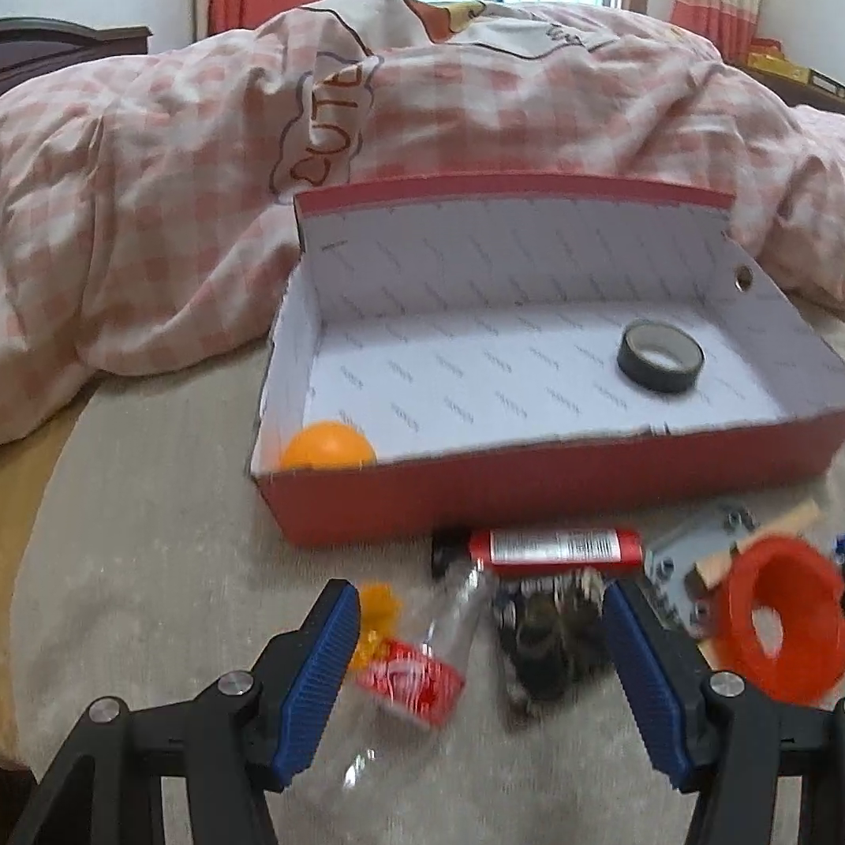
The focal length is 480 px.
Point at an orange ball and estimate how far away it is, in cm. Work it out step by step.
Position in the image: (330, 443)
Endpoints: (287, 445), (369, 443)
Span in pixels = sqrt((369 - 287)^2 + (445 - 443)^2) = 82 px
Actual span: about 3.1 cm
Depth = focal length * actual span / span in pixels = 480 * 3.1 / 82 = 18.1 cm
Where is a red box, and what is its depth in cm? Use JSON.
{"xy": [453, 315], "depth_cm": 28.8}
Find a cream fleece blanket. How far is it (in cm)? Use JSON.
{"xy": [532, 842], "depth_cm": 11.7}
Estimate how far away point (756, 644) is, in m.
0.137
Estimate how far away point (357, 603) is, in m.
0.114
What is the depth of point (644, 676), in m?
0.082
